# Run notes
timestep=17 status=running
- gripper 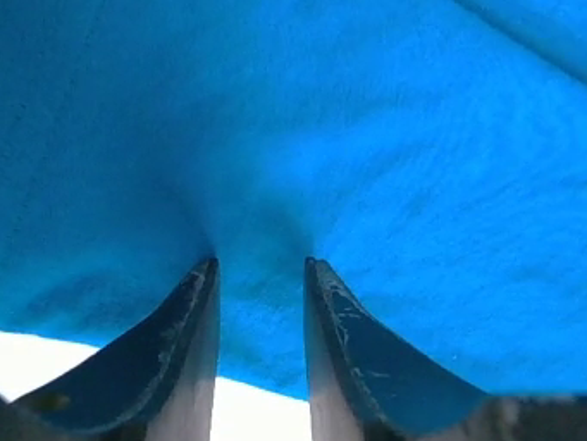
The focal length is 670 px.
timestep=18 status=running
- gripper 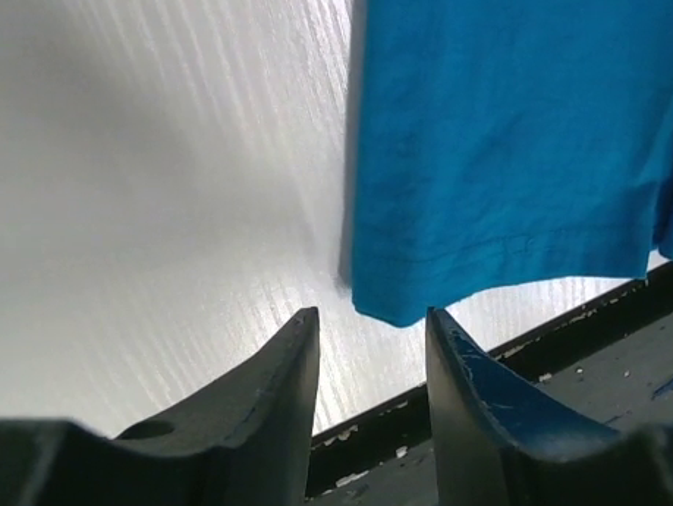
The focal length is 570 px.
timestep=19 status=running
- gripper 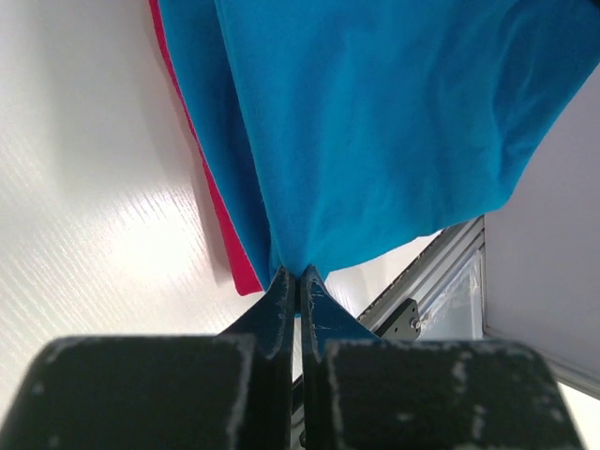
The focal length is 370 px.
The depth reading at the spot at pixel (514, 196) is 52.6 cm.
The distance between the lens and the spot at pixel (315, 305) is 9.8 cm.
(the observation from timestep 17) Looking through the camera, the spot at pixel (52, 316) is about 13.9 cm away.
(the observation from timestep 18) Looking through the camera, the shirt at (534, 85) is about 17.5 cm away.
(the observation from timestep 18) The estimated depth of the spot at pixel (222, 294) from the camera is 18.0 cm.
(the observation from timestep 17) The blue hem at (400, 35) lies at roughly 13.4 cm from the camera.
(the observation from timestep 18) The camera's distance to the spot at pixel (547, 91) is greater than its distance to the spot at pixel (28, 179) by 3.3 cm.
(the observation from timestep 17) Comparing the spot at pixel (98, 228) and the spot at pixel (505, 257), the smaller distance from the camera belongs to the spot at pixel (98, 228).
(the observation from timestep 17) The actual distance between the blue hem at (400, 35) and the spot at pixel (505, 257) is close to 6.5 cm.
